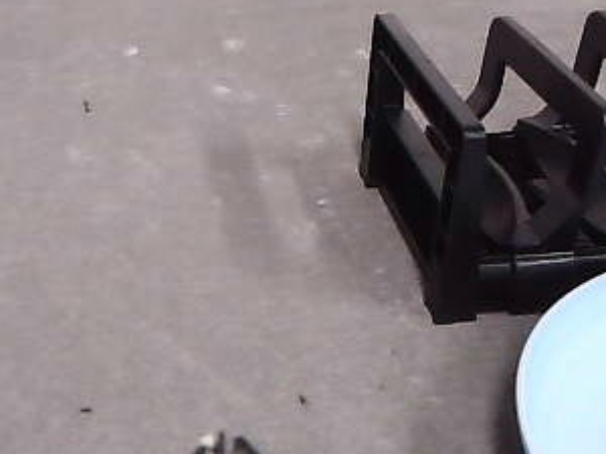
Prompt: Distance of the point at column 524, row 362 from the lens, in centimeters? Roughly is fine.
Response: 29 centimeters

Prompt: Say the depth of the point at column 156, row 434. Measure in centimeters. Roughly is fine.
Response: 29 centimeters

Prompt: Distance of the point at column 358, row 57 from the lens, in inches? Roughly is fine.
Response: 22 inches

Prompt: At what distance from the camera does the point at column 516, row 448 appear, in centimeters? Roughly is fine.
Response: 29 centimeters

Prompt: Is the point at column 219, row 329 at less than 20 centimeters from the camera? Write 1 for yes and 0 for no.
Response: 0

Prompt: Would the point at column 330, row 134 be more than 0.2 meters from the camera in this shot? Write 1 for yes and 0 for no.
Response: 1

